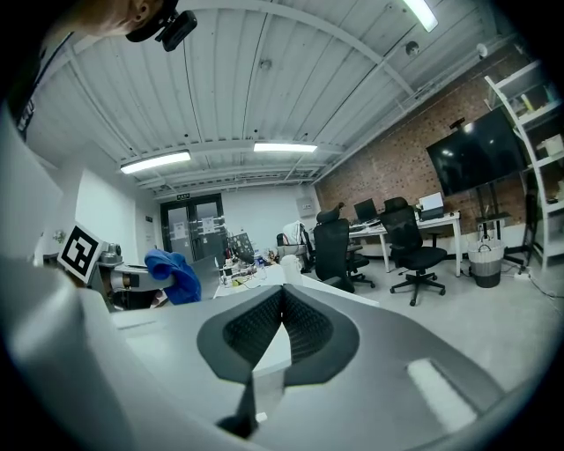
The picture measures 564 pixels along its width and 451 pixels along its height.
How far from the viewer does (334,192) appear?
3.652 metres

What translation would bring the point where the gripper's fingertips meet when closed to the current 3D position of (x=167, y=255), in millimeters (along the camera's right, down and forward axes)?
(-196, 12, 89)

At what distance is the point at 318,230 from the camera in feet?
4.447

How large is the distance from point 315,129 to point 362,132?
4.105ft

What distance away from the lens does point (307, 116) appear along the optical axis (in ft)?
6.413

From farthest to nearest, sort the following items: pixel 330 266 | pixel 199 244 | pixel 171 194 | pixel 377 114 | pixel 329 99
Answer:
pixel 199 244, pixel 171 194, pixel 377 114, pixel 329 99, pixel 330 266

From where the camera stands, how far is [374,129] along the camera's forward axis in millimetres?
2058

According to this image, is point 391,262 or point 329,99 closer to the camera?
point 329,99

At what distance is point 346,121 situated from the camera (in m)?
2.168

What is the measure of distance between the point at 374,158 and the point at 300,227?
218.5 centimetres

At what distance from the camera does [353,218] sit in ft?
10.371

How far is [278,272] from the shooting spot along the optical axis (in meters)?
1.071

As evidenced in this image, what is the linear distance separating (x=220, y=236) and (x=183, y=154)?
2.563 meters

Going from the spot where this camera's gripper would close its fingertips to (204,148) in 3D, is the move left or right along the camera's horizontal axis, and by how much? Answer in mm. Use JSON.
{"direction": "left", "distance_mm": 1315}

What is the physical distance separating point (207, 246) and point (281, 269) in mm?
3199

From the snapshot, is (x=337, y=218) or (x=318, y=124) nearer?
(x=337, y=218)

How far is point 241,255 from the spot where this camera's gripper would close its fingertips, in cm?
154.6

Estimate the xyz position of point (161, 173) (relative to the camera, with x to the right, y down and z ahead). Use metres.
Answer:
(-2.630, -1.022, 2.302)

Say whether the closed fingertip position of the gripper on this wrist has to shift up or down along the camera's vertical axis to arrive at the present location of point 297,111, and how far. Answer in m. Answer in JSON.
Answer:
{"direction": "up", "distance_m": 1.811}

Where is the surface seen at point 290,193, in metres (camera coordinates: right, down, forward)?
(0.317, -0.873, 4.298)

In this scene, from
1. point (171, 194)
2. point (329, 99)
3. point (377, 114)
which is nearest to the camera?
point (329, 99)

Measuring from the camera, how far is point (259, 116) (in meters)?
1.790

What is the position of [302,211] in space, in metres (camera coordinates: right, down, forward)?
(0.710, -0.267, 4.260)

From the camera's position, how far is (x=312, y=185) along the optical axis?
452.1 centimetres

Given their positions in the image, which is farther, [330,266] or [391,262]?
[391,262]

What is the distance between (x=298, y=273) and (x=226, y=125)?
2.343 m

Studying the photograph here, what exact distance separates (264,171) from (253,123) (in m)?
1.424
